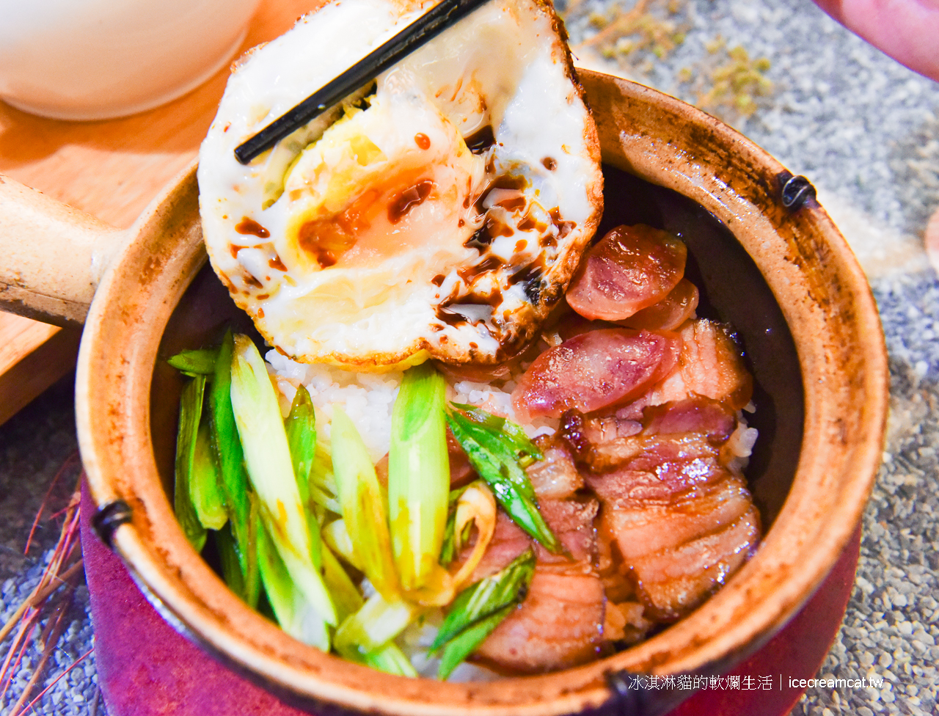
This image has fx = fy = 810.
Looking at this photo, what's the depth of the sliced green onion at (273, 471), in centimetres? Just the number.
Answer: 17.6
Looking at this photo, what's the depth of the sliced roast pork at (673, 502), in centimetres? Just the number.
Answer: 17.3
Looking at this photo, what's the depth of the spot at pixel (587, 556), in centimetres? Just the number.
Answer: 17.0
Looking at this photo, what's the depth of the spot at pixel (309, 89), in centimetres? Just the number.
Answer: 17.2
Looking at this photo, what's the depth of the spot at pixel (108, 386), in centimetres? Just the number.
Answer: 17.1
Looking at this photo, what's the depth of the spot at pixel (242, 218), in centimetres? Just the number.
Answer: 17.7
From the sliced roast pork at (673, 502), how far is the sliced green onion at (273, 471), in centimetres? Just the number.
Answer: 8.7
